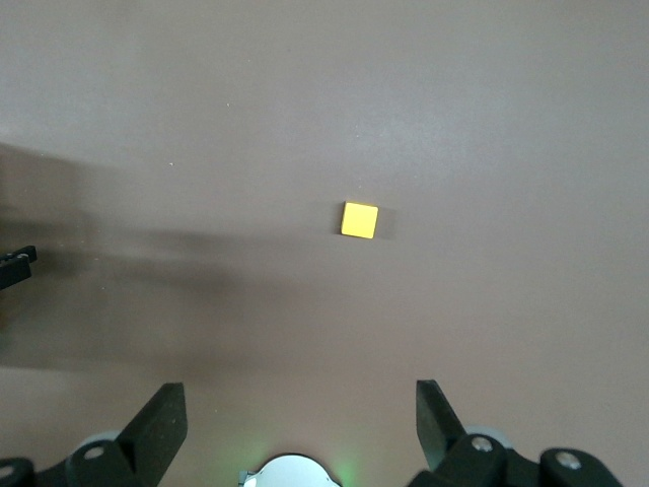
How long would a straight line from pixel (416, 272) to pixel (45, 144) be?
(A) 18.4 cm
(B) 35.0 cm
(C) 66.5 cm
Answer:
(C) 66.5 cm
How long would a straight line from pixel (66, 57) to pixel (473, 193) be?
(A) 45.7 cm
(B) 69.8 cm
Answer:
(B) 69.8 cm
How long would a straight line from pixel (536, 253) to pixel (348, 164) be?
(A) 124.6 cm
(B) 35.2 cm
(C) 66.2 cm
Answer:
(B) 35.2 cm
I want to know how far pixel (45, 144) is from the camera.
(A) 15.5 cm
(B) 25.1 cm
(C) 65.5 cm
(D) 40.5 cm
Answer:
(C) 65.5 cm
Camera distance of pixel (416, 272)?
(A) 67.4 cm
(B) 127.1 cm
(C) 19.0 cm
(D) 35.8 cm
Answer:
(A) 67.4 cm
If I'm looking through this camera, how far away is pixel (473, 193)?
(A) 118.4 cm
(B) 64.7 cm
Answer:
(B) 64.7 cm
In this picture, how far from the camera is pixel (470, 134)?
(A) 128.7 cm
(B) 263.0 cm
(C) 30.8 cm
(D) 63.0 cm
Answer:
(D) 63.0 cm
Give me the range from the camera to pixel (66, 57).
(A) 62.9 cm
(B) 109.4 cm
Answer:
(A) 62.9 cm
